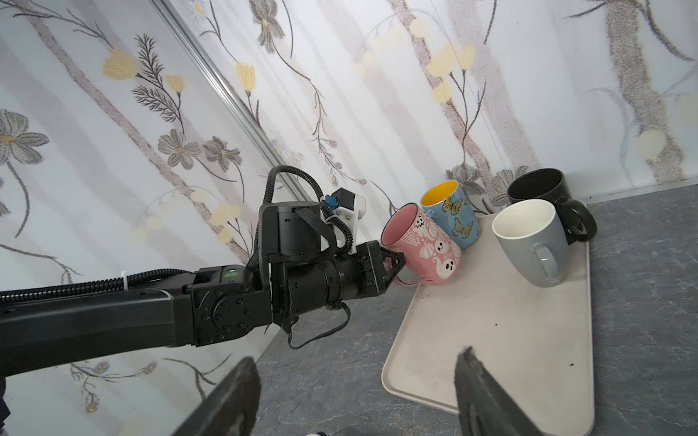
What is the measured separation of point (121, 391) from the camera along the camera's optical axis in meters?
0.610

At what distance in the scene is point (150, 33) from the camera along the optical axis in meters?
0.756

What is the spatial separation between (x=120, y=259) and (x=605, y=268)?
0.891 metres

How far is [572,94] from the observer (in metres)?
0.455

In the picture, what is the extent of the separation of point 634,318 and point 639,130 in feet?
0.959

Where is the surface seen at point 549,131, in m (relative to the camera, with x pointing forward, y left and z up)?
(0.500, -0.359, 0.145)

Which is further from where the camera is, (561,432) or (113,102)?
(113,102)

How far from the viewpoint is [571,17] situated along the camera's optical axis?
15.98 inches

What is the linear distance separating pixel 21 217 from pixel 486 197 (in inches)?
36.87

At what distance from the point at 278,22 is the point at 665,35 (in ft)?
2.245

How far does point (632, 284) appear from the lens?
0.347 metres

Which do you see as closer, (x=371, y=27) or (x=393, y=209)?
(x=371, y=27)

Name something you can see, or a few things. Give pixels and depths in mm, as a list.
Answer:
- blue mug (452, 216): 554 mm

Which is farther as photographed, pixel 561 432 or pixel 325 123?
pixel 325 123

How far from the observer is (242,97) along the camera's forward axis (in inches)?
33.85

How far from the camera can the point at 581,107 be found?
0.457 metres

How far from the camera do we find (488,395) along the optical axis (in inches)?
3.06

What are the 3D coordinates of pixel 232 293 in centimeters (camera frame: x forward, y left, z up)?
(30.1, 12.0, -7.3)
